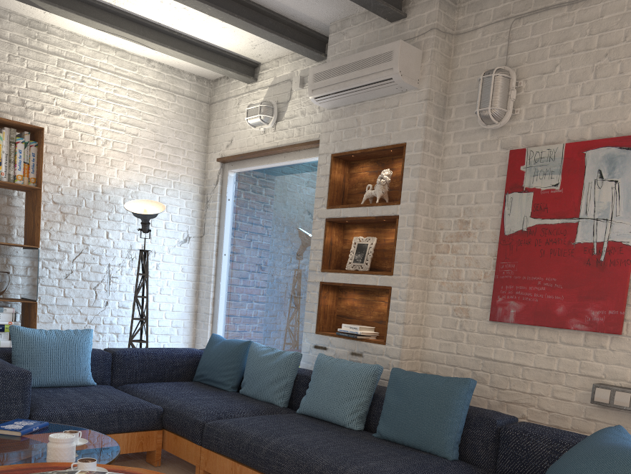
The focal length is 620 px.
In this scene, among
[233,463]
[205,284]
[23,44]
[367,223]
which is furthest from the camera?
[205,284]

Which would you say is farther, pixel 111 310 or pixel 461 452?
pixel 111 310

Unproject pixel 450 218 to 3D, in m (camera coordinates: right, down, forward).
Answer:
(0.82, -0.11, 3.90)

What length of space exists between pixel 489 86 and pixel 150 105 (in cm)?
322

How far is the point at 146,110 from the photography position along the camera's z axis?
5.76 metres

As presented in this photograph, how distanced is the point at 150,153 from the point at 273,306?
176cm

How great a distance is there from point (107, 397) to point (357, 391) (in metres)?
1.56

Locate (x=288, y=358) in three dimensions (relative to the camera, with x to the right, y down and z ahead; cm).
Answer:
(-18, 79, 407)

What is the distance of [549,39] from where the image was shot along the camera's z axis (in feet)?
11.8

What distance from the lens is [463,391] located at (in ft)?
9.87

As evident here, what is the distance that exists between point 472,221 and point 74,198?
10.8 feet

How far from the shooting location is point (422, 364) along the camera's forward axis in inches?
153

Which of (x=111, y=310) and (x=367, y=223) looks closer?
(x=367, y=223)

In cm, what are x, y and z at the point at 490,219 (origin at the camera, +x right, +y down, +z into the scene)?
(101, -10, 368)

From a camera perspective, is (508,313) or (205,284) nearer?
(508,313)

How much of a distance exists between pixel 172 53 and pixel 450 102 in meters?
2.31

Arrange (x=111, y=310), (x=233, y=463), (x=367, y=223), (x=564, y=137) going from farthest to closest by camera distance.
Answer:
(x=111, y=310)
(x=367, y=223)
(x=564, y=137)
(x=233, y=463)

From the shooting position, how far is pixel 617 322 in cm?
300

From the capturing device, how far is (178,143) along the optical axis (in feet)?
19.6

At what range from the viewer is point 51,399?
358cm

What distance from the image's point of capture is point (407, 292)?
3.84 m

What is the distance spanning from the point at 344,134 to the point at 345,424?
6.61 ft

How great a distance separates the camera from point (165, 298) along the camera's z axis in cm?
581
